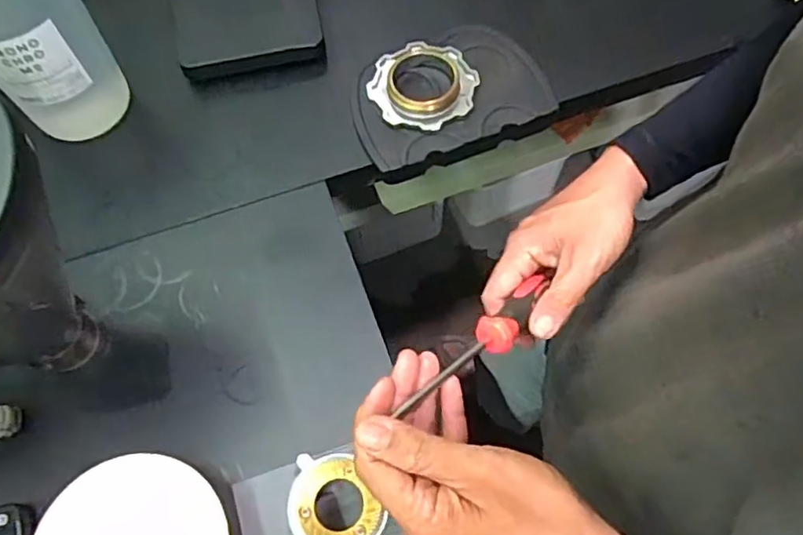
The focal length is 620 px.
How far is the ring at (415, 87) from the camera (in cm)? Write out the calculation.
Opposite edges: (365, 86), (479, 86)
Physical span ≈ 12.1 cm
Span in pixels = 479 − 365 = 114 px
Distance from the camera = focal length × physical span / span in pixels = 620 × 12.1 / 114 = 65.8 cm
